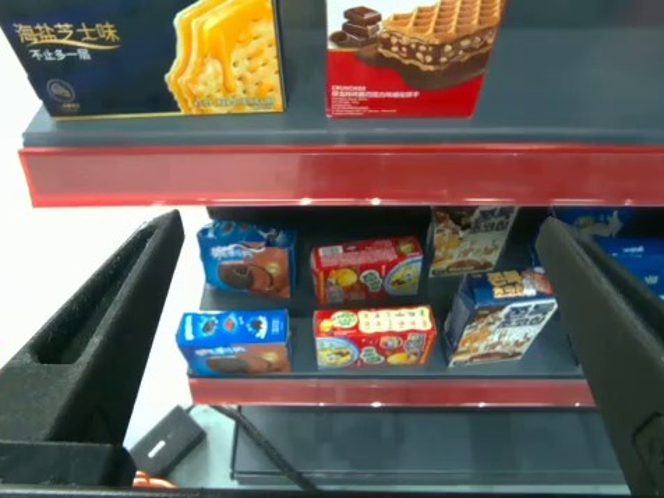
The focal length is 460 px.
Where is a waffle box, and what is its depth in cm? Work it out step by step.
Position in the image: (409, 46)
Opposite edges: (328, 58), (487, 58)
Apparent size = 487 - 328 = 159 px
Physical size ≈ 8.9 cm
Depth = focal length × physical size / apparent size = 460 × 8.9 / 159 = 25.7 cm
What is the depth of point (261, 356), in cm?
56.6
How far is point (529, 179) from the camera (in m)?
0.295
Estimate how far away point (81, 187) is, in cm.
29.2
